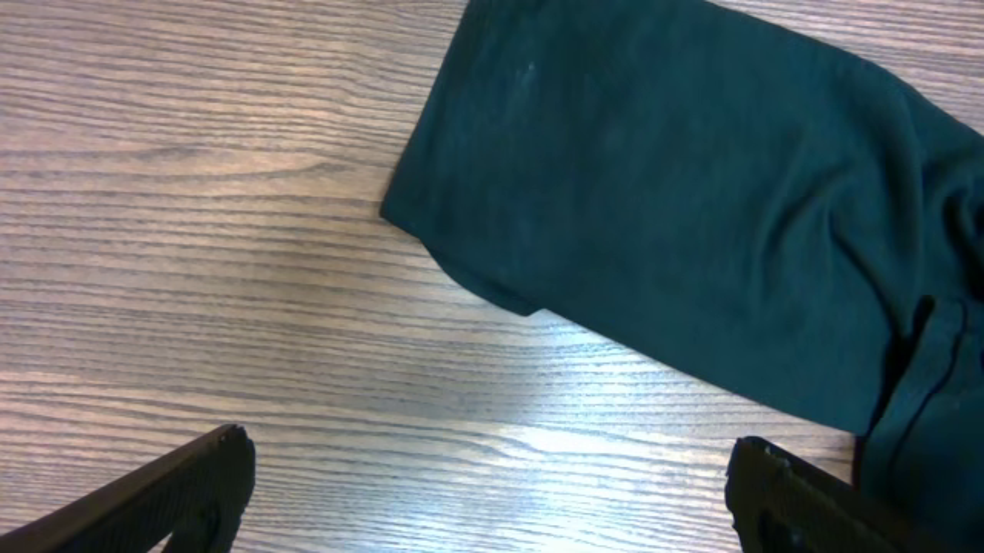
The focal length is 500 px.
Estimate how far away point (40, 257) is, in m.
0.243
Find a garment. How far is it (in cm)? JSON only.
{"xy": [681, 178], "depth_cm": 25.1}
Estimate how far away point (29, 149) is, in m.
0.240
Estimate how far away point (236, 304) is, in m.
0.248
